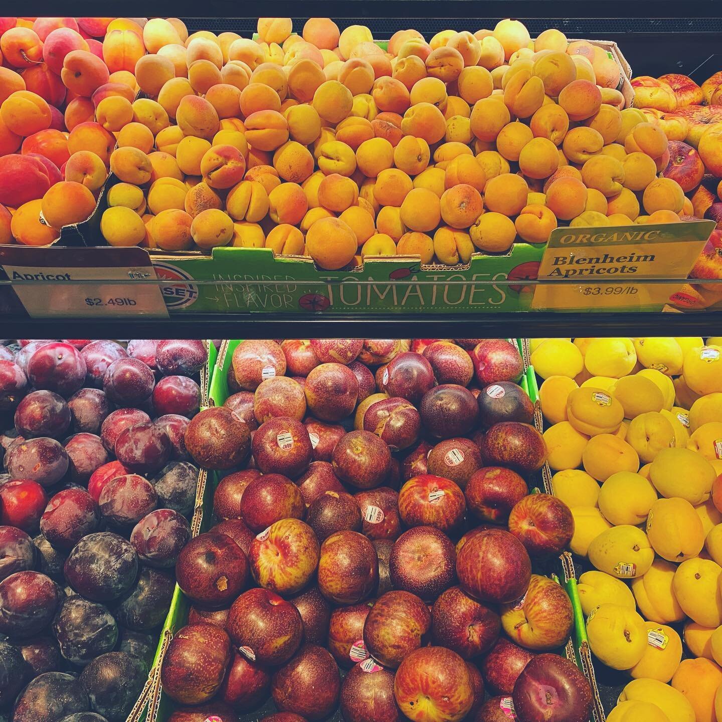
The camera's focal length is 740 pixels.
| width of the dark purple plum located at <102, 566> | 3 inches. |
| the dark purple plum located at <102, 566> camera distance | 28 inches. |
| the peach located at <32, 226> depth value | 25 inches. |
